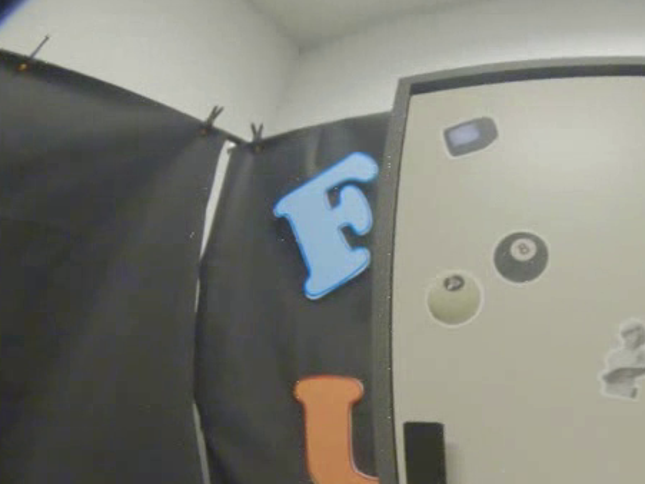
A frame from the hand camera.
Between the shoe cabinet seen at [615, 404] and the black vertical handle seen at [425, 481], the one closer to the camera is the shoe cabinet.
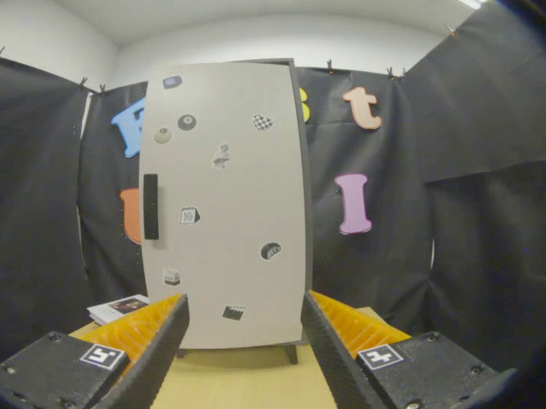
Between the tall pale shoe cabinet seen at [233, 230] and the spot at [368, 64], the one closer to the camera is the tall pale shoe cabinet seen at [233, 230].
